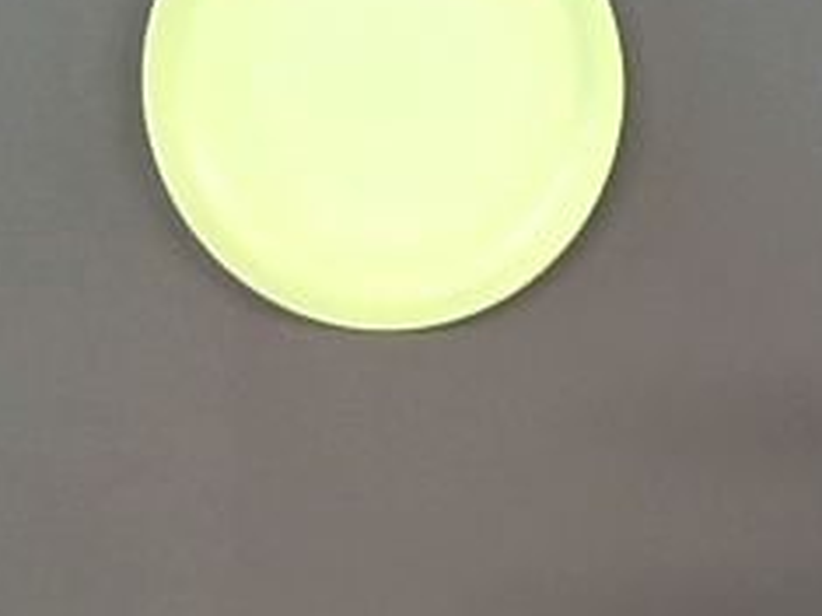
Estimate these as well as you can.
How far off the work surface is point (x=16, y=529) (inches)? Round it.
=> 0 inches
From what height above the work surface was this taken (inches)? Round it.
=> 22 inches
